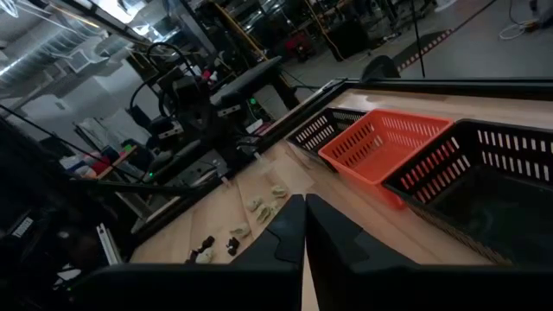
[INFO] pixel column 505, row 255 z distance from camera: 0.18 m.
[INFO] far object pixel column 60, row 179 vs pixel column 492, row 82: Pixel column 60, row 179.
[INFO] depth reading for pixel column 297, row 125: 0.77 m.
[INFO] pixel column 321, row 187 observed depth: 0.45 m.
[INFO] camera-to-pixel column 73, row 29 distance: 3.46 m.
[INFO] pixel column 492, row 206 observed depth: 0.25 m.
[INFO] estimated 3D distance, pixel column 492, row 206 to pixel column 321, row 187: 0.23 m.
